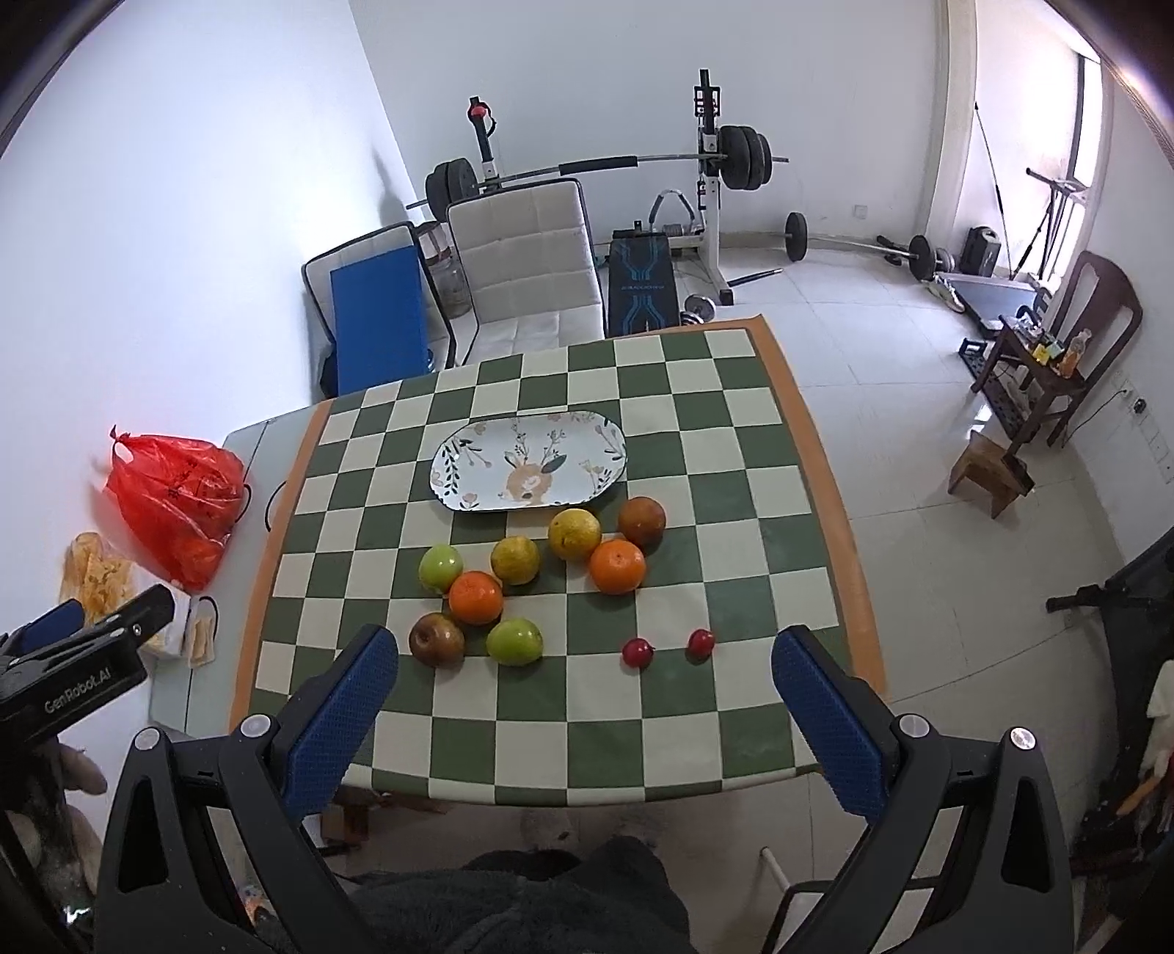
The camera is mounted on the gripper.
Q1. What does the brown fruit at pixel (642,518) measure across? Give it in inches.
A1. 2.2 inches

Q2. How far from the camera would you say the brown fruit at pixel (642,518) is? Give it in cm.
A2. 50.0 centimetres

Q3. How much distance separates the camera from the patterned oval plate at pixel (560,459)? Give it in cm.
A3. 61.2 centimetres

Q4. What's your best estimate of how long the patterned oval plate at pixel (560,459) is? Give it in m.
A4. 0.273 metres

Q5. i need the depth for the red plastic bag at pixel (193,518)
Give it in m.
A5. 0.570 metres

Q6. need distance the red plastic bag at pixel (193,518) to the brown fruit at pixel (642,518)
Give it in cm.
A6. 74.8 centimetres

